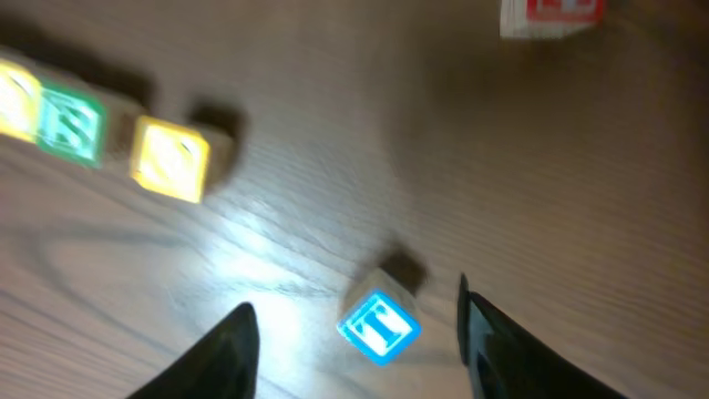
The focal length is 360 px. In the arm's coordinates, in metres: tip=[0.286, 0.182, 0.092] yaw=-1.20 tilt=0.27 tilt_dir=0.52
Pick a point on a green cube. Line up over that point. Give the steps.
Green cube: pixel (72, 112)
Spot straight below the gripper: (359, 232)
Gap right in the image ~ -0.127 m
Gap up in the image ~ 0.061 m
Image right, in the arm's axes = (cos(yaw), sin(yaw)) = (cos(-1.20), sin(-1.20)) = (0.362, -0.932)
Image up, in the arm's axes = (-sin(yaw), cos(yaw)) = (0.932, 0.362)
Move = gap right * image right + gap up * image up = -0.127 * (0.362, -0.932) + 0.061 * (0.932, 0.362) = (0.011, 0.140) m
Target = tip + move = (0.286, 0.182) + (0.011, 0.140) = (0.297, 0.322) m
Length of the move = sqrt(0.011**2 + 0.140**2) = 0.140 m
Lined up to begin with (within 0.02 m)? 0.140 >= 0.02, so no
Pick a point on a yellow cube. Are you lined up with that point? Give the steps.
Yellow cube: pixel (171, 150)
Spot straight below the gripper: (359, 232)
Gap right in the image ~ -0.085 m
Gap up in the image ~ 0.045 m
Image right, in the arm's axes = (cos(yaw), sin(yaw)) = (cos(-1.20), sin(-1.20)) = (0.362, -0.932)
Image up, in the arm's axes = (-sin(yaw), cos(yaw)) = (0.932, 0.362)
Move = gap right * image right + gap up * image up = -0.085 * (0.362, -0.932) + 0.045 * (0.932, 0.362) = (0.011, 0.096) m
Target = tip + move = (0.286, 0.182) + (0.011, 0.096) = (0.297, 0.278) m
Length of the move = sqrt(0.011**2 + 0.096**2) = 0.097 m
Lined up (within 0.02 m)? 0.097 >= 0.02, so no
